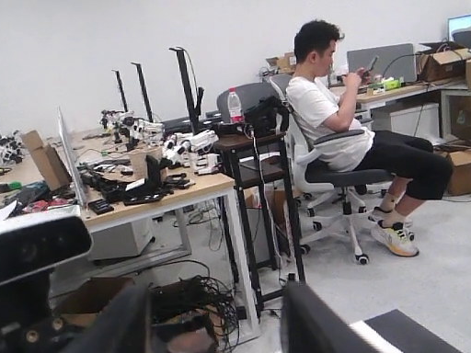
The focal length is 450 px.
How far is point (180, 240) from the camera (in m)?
3.05
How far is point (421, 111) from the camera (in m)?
3.29
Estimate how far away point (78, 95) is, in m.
4.09
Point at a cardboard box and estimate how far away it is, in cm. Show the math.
Pixel: (468, 178)
Edges: (466, 151), (469, 193)
Apparent span = sqrt((469 - 466)^2 + (193 - 151)^2) = 42 px
True span ≈ 27.5 cm
Distance = focal length * true span / apparent span = 450 * 27.5 / 42 = 294.6 cm
